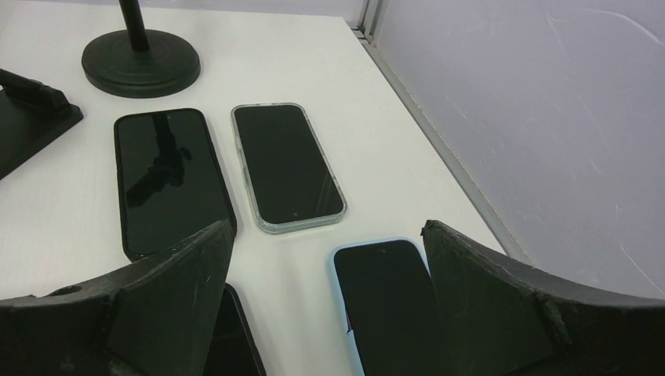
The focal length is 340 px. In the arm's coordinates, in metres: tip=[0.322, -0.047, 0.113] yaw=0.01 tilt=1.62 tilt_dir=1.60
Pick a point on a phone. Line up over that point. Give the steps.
Phone: pixel (296, 197)
Spot straight below the gripper: (299, 316)
Error right in the picture ≈ -0.009 m
Error up in the picture ≈ 0.092 m
Picture right, in the arm's axes = (cos(yaw), sin(yaw)) = (cos(0.01), sin(0.01)) = (1.000, 0.010)
Picture up, in the arm's axes = (-sin(yaw), cos(yaw)) = (-0.010, 1.000)
Move = error right × picture right + error up × picture up = -0.009 × (1.000, 0.010) + 0.092 × (-0.010, 1.000) = (-0.010, 0.092) m
Target = tip + move = (0.322, -0.047) + (-0.010, 0.092) = (0.312, 0.045) m
Length of the move = √((-0.010)² + 0.092²) = 0.093 m
Lined up before moving (within 0.02 m)? 0.093 ≥ 0.02, so no
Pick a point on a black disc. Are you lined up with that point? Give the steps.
Black disc: pixel (128, 74)
Spot straight below the gripper: (299, 316)
Error right in the picture ≈ -0.187 m
Error up in the picture ≈ 0.218 m
Picture right, in the arm's axes = (cos(yaw), sin(yaw)) = (cos(0.01), sin(0.01)) = (1.000, 0.010)
Picture up, in the arm's axes = (-sin(yaw), cos(yaw)) = (-0.010, 1.000)
Move = error right × picture right + error up × picture up = -0.187 × (1.000, 0.010) + 0.218 × (-0.010, 1.000) = (-0.189, 0.216) m
Target = tip + move = (0.322, -0.047) + (-0.189, 0.216) = (0.133, 0.169) m
Length of the move = √((-0.189)² + 0.216²) = 0.287 m
Lined up (within 0.02 m)? 0.287 ≥ 0.02, so no
